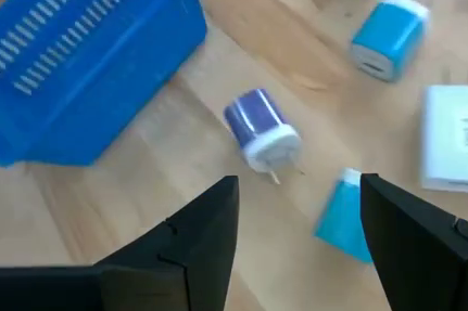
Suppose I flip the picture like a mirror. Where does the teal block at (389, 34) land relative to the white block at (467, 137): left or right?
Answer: Right.
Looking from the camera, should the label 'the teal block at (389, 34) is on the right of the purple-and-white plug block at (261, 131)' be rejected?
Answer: No.
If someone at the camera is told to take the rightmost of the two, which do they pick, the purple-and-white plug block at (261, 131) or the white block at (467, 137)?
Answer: The white block.
